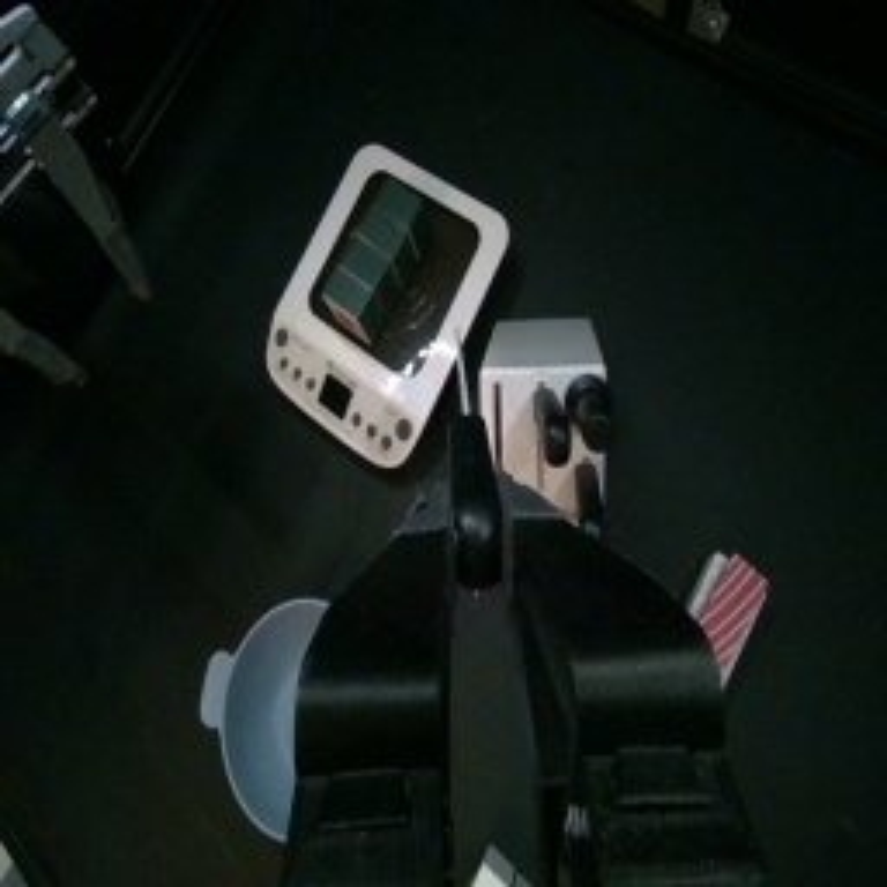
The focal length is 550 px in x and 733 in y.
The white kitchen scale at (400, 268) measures 126mm across.
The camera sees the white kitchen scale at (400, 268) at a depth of 361mm.
